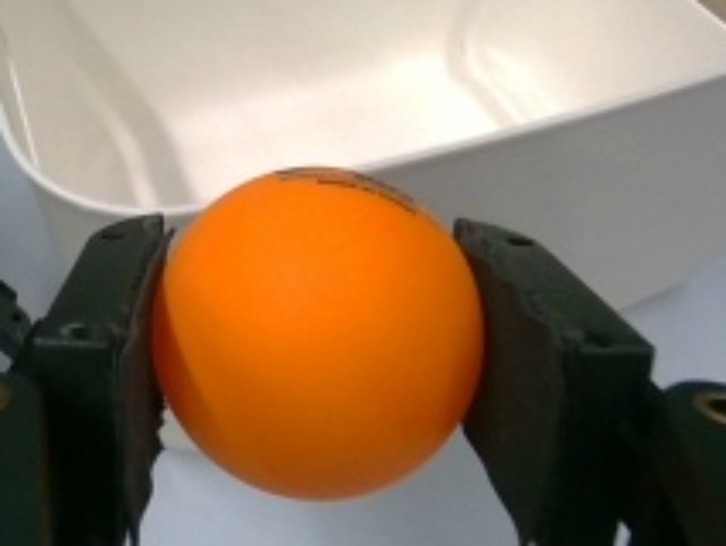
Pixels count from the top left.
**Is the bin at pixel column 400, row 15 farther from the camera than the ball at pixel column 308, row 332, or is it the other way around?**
The bin.

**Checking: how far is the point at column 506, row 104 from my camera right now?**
About 0.372 m.

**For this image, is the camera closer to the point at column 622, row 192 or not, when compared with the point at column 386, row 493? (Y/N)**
Y.

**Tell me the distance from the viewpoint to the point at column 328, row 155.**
About 0.344 m.

